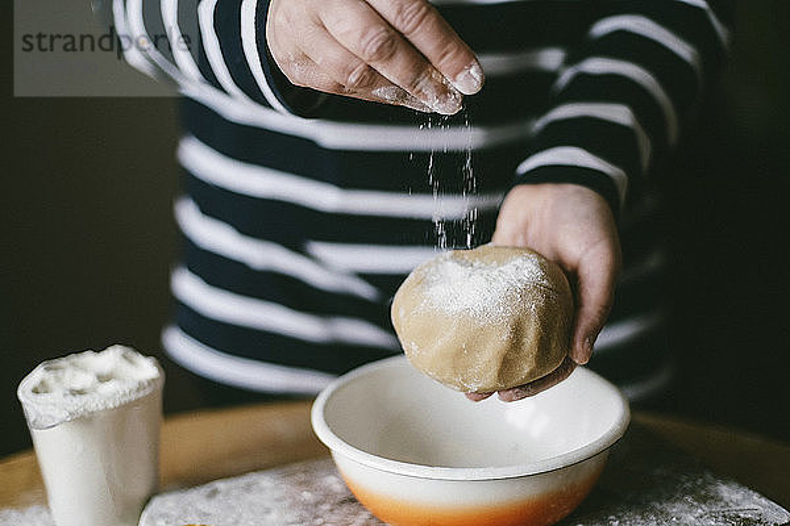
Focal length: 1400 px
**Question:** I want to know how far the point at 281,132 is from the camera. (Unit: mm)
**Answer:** 1201 millimeters

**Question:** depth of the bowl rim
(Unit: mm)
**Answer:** 918 millimeters

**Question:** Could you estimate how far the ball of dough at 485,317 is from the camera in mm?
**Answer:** 949 millimeters

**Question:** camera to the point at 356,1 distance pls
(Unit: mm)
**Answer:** 846 millimeters

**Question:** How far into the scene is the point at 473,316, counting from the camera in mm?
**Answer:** 949 millimeters

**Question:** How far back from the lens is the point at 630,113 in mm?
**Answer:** 1139 millimeters

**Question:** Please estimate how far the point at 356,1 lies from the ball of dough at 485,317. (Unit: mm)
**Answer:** 236 millimeters

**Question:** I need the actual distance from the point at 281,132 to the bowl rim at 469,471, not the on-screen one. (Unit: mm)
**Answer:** 404 millimeters

